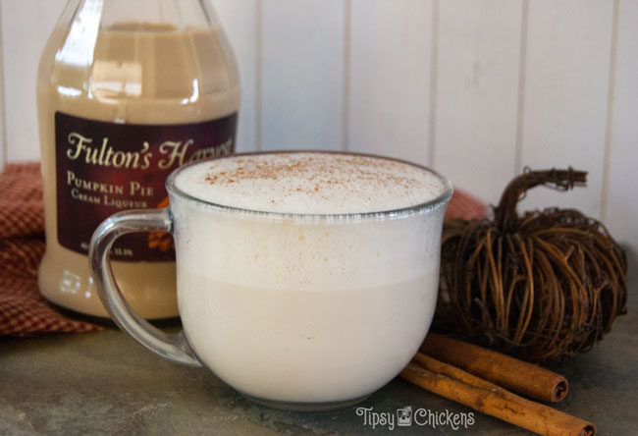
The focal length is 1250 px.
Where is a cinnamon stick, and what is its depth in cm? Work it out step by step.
Position in the image: (499, 368)
Edge pixels: (424, 341), (565, 394)
Size in the image = sqrt((565 - 424)**2 + (394 - 341)**2) = 151 px
Physical size ~ 5.9 cm
Depth = focal length * physical size / size in the image = 1250 * 5.9 / 151 = 48.8 cm
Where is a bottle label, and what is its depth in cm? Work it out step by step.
Position in the image: (126, 175)
Edge pixels: (59, 210), (236, 118)
Size in the image = sqrt((236 - 59)**2 + (210 - 118)**2) = 199 px
Physical size ~ 8.4 cm
Depth = focal length * physical size / size in the image = 1250 * 8.4 / 199 = 52.8 cm
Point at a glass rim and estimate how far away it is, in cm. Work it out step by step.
Position in the image: (371, 214)
Edge pixels: (165, 185), (451, 194)
Size in the image = sqrt((451 - 165)**2 + (194 - 185)**2) = 286 px
Physical size ~ 10.4 cm
Depth = focal length * physical size / size in the image = 1250 * 10.4 / 286 = 45.5 cm
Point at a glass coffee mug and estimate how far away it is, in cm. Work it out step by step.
Position in the image: (290, 291)
Edge pixels: (95, 279), (434, 297)
Size in the image = sqrt((434 - 95)**2 + (297 - 279)**2) = 339 px
Physical size ~ 12.1 cm
Depth = focal length * physical size / size in the image = 1250 * 12.1 / 339 = 44.6 cm
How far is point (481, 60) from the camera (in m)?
0.663
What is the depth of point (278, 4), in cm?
68.4
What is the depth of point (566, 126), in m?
0.647
